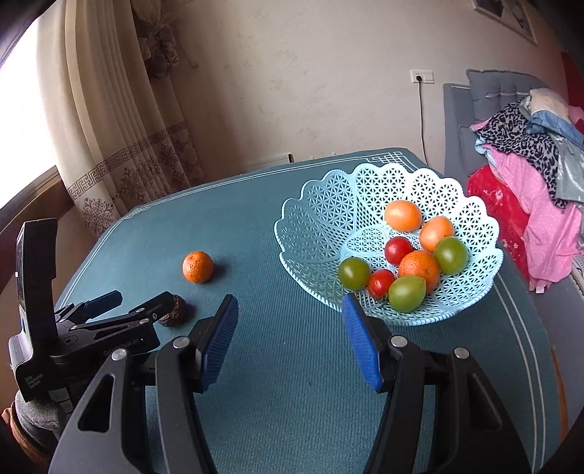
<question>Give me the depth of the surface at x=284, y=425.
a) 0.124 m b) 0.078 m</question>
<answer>a) 0.124 m</answer>
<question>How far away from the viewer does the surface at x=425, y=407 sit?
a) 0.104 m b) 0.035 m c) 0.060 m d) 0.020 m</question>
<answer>a) 0.104 m</answer>
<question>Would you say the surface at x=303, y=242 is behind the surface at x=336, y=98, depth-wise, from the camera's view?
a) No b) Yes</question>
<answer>a) No</answer>
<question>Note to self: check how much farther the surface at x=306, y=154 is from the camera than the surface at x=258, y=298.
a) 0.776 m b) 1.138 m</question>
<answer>b) 1.138 m</answer>
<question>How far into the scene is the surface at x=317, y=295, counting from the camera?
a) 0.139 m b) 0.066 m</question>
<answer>a) 0.139 m</answer>
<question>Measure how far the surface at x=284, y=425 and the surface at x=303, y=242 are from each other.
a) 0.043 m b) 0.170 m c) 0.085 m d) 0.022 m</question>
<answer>b) 0.170 m</answer>
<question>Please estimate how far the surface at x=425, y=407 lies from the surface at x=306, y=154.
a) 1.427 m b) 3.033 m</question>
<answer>a) 1.427 m</answer>
